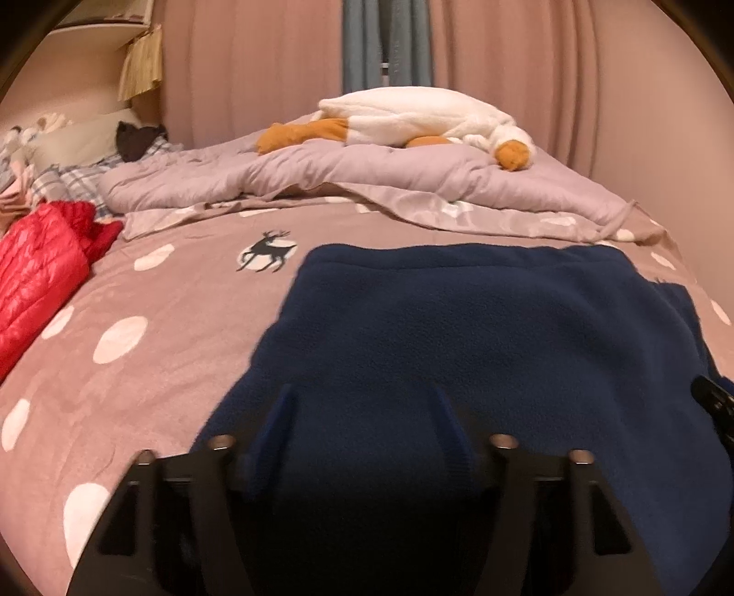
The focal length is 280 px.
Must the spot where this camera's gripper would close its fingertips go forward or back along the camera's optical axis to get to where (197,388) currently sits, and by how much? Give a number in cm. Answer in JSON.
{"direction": "forward", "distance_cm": 2.5}

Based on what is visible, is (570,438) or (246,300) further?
(246,300)

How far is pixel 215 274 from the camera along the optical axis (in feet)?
0.88

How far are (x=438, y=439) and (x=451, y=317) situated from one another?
62 millimetres

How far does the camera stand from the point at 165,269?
28.5 centimetres

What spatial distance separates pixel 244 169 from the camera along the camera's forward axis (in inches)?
17.38

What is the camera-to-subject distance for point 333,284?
0.16 m

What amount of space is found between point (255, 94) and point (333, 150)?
98.3 cm

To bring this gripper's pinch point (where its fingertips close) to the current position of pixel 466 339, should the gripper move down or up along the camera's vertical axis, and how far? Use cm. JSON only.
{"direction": "up", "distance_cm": 2.3}

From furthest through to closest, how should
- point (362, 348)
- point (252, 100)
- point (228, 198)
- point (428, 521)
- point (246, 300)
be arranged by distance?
point (252, 100), point (228, 198), point (246, 300), point (362, 348), point (428, 521)

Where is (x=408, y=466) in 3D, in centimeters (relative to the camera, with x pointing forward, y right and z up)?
(8.3, 1.4, -5.1)

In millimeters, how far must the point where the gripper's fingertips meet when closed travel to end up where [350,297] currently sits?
47

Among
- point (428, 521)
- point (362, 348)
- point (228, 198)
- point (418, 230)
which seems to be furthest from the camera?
point (228, 198)

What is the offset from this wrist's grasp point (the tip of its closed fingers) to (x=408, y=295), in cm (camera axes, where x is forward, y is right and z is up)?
(1.2, 2.2, 4.4)

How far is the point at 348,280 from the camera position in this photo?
0.514 ft

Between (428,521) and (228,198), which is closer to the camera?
(428,521)

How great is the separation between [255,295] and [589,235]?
1.577ft

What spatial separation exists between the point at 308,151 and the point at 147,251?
323 mm

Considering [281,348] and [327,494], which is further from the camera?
[281,348]

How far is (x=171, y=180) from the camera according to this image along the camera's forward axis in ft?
1.72

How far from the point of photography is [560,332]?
0.12 metres

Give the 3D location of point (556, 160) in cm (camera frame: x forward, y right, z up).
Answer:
(75.9, 71.4, 57.6)

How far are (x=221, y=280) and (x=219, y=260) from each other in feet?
0.17

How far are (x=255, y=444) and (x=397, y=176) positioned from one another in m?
0.41

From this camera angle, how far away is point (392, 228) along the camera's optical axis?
1.121ft

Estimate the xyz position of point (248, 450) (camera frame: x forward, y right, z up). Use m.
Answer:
(0.068, -0.033, -0.038)

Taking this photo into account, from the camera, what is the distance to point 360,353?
122 mm
